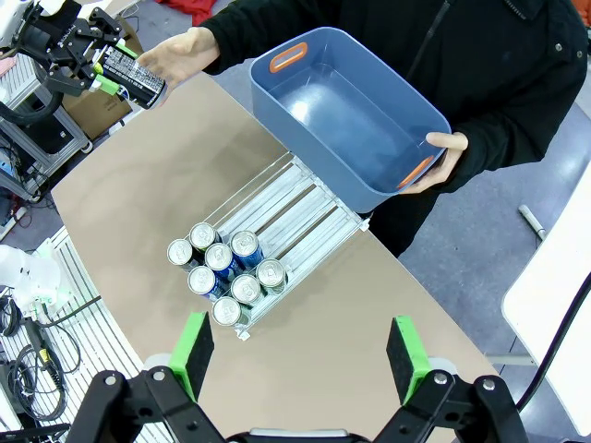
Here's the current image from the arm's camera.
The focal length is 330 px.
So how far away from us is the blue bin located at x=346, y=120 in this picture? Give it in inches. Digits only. 21.6
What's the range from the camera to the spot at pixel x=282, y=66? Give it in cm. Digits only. 49.6
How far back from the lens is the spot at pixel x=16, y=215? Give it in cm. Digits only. 167.2
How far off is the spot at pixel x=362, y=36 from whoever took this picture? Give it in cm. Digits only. 57.1
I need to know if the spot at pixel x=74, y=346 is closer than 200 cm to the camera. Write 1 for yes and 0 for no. 1
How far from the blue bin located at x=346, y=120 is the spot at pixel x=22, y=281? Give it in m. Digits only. 0.905
